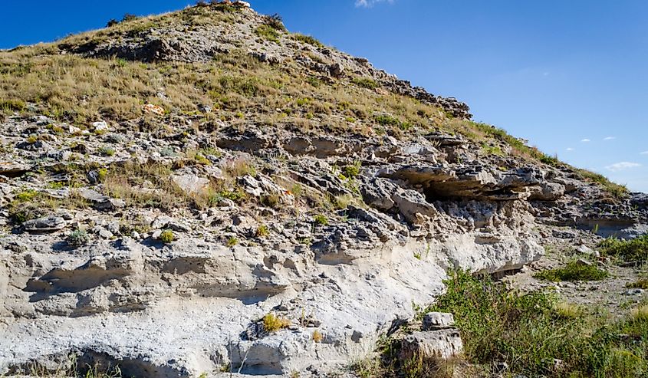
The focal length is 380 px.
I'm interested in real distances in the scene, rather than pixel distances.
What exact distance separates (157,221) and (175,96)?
9418 mm

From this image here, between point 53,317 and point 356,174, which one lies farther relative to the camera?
point 356,174

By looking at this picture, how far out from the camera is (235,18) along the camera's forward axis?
1102 inches

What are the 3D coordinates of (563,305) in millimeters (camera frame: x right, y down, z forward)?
(5152, 2510, 8172)

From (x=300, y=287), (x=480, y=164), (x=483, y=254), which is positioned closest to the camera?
(x=300, y=287)

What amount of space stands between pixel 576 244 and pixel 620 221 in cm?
293

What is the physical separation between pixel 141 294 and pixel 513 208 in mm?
11323

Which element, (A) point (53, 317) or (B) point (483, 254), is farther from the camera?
(B) point (483, 254)

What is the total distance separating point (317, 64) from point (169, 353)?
20984 mm

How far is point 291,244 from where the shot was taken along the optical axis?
6965mm

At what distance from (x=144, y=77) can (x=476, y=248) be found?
14.1 meters

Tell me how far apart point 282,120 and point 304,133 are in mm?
1177

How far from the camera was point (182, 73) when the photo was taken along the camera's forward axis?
1722 cm

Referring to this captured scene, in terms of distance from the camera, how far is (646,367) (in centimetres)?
500

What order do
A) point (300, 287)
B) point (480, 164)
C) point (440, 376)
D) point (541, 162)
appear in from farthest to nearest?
point (541, 162) → point (480, 164) → point (300, 287) → point (440, 376)

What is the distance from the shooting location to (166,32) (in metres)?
22.9

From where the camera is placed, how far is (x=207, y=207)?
24.2ft

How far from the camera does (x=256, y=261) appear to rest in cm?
635

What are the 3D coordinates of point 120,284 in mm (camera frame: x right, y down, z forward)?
(-2918, 1376, 5449)

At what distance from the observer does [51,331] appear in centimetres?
495

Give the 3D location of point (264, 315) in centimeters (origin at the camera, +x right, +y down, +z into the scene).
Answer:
(-92, 195, 585)

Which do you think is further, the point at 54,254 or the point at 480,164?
the point at 480,164

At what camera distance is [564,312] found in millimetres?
7621
